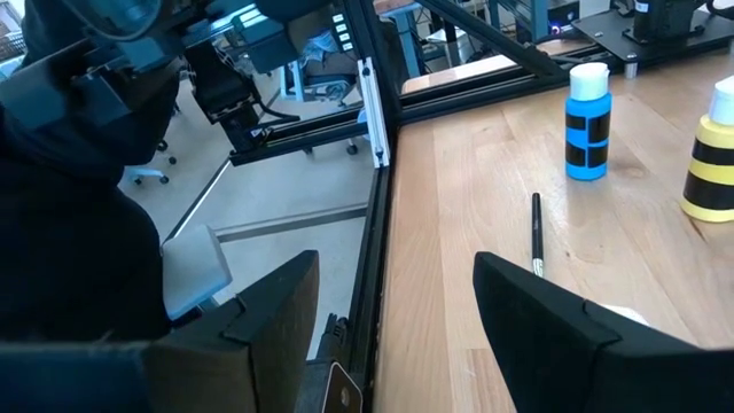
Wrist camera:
**To shove the small blue bottle at (590, 99) toward the middle of the image, which side of it do you press on, right or left?
A. right
B. left**
A. right

**Trimming the picture strip by strip from its bottom, does the small blue bottle at (590, 99) survive longer than the yellow-banded bottle at (707, 202)?
A. yes
B. no**
A. yes

**If this photo were printed on clear film and viewed from the back, would the yellow-banded bottle at (707, 202) be on the left or right of the small blue bottle at (590, 99)?
A. left
B. right**
A. left

**If you guide a person sharing the camera's view toward the yellow-banded bottle at (707, 202) by clock directions, with 12 straight ahead, is it closer to 9 o'clock or 3 o'clock?
A. 9 o'clock
B. 3 o'clock**
B. 3 o'clock

